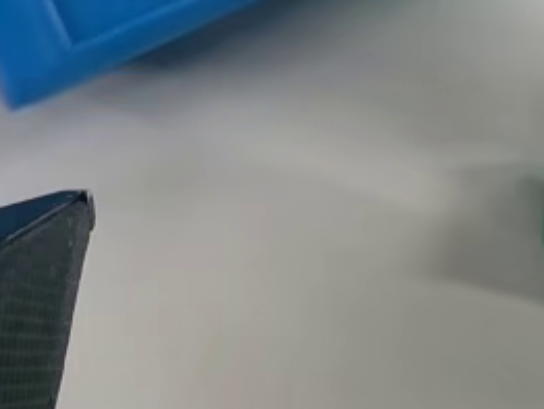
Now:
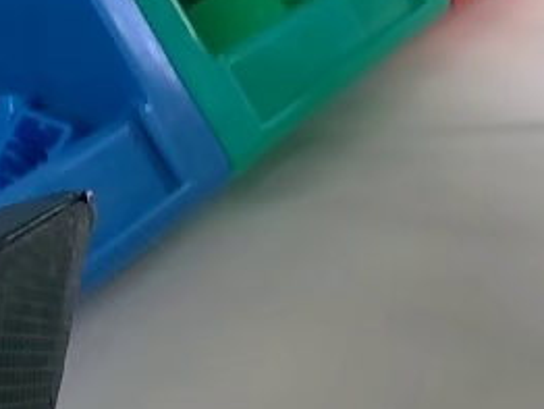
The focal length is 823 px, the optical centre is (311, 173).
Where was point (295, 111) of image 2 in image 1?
out of view
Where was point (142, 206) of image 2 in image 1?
out of view
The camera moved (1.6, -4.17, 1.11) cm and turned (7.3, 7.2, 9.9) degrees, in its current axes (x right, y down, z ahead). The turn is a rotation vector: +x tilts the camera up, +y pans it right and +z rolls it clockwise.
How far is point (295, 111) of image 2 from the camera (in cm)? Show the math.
Match in image 1: out of view, so can't triangulate
Depth ≈ 22.4 cm
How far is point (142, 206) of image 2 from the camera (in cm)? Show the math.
Match in image 1: out of view, so can't triangulate
Depth ≈ 18.8 cm
